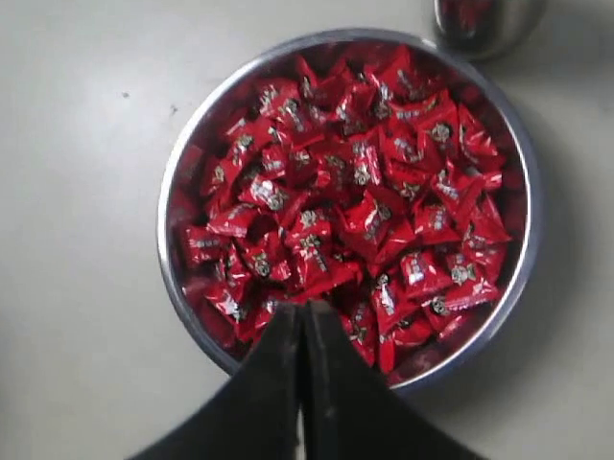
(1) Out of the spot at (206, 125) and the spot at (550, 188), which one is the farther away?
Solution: Looks like the spot at (206, 125).
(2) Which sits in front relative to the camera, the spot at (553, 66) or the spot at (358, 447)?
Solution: The spot at (358, 447).
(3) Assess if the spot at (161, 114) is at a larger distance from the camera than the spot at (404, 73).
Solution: yes
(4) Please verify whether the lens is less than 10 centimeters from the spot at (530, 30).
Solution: no
